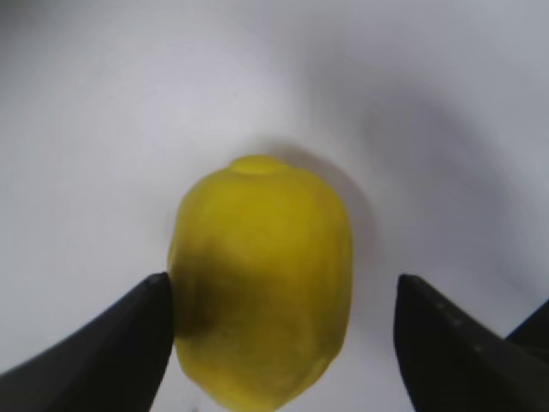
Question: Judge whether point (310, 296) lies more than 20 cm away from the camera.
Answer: nope

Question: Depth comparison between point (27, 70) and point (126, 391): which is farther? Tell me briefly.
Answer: Probably point (27, 70).

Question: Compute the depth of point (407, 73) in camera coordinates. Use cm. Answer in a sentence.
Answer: The camera is 16.1 cm from point (407, 73).

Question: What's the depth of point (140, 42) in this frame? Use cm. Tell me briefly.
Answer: 15.7 cm or so.

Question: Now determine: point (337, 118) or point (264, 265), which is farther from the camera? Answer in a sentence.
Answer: Point (337, 118), it's more distant.

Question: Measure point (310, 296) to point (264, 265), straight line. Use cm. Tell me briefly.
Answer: 1.6 cm

